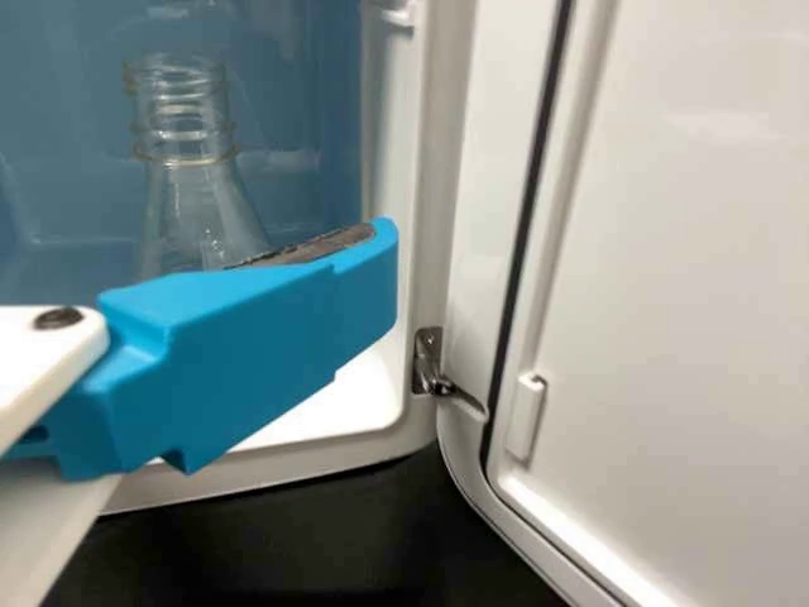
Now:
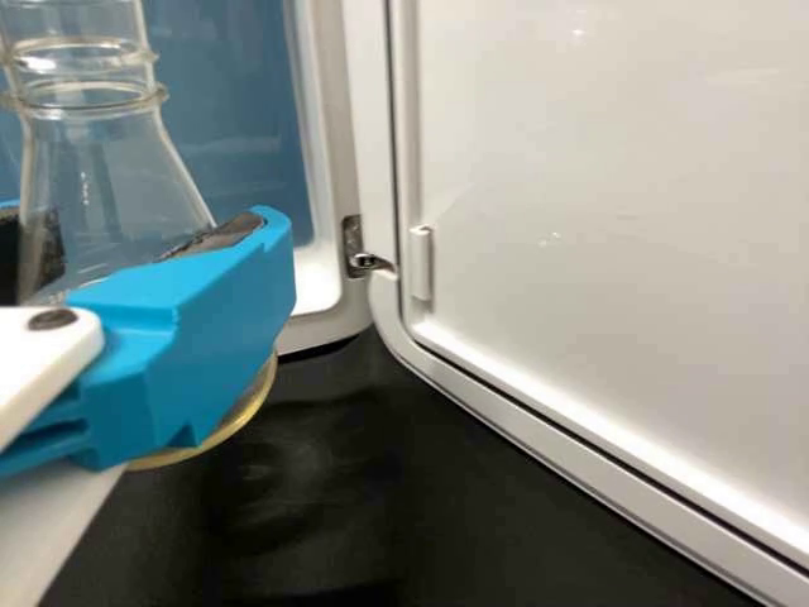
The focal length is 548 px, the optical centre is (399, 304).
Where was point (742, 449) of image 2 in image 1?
out of view
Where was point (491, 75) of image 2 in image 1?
[697, 241]
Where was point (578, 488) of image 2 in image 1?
out of view
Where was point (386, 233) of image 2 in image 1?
[481, 366]
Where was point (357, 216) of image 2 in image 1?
[437, 331]
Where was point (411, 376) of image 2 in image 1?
[482, 526]
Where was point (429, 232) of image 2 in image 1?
[543, 386]
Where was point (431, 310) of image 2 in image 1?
[527, 469]
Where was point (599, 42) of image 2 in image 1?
out of view
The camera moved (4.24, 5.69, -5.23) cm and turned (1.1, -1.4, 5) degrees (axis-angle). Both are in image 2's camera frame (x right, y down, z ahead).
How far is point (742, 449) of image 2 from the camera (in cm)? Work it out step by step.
In image 1: out of view, so can't triangulate
Depth ≈ 15.7 cm
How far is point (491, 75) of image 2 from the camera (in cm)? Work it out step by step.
In image 1: (697, 241)
Lens distortion: small
Corrected for the turn = (697, 241) rotated by (-1.1, 1.4, -5) degrees = (708, 224)
Disparity in x = 708 - 491 = 217 px
Pixels from centre = 708 - 399 = 309 px
Depth = (focal length × move right - pixels from centre × move ahead) / disparity = (548 × 4.24 - 309 × (-5.23)) / 217 = (2323.52 - (-1616.07)) / 217 = 3939.59 / 217 = 18.2 cm
